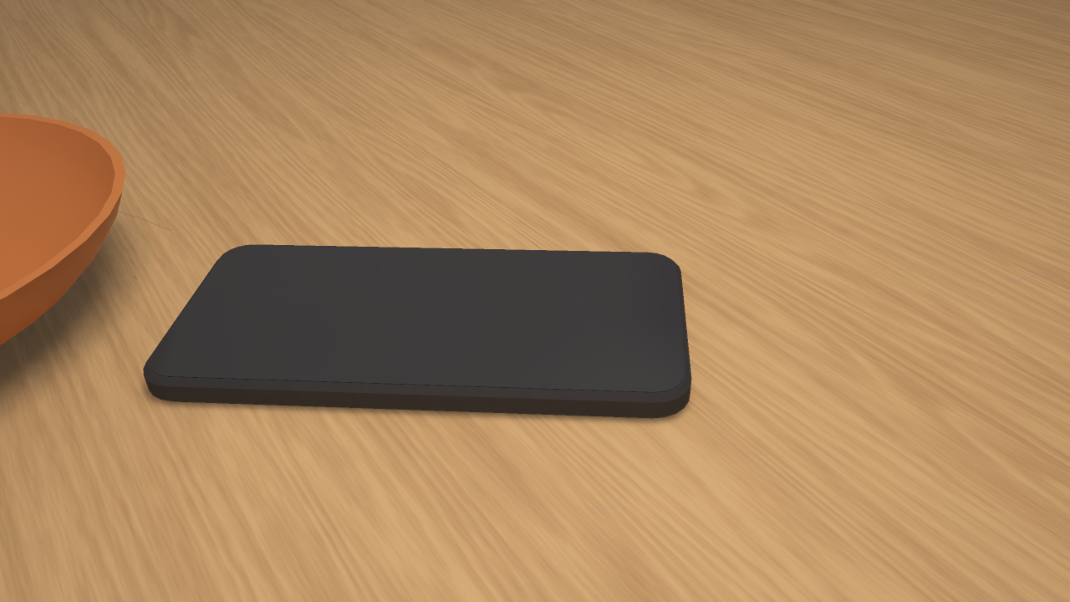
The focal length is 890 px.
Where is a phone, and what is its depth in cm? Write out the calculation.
Pixel: (432, 332)
Opposite edges: (171, 325), (686, 335)
Apparent size = sqrt((686 - 171)^2 + (335 - 325)^2) = 515 px
True size ≈ 14.2 cm
Distance from the camera = focal length * true size / apparent size = 890 * 14.2 / 515 = 24.5 cm
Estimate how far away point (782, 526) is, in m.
0.195
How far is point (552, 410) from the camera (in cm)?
22.3
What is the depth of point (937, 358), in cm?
24.1
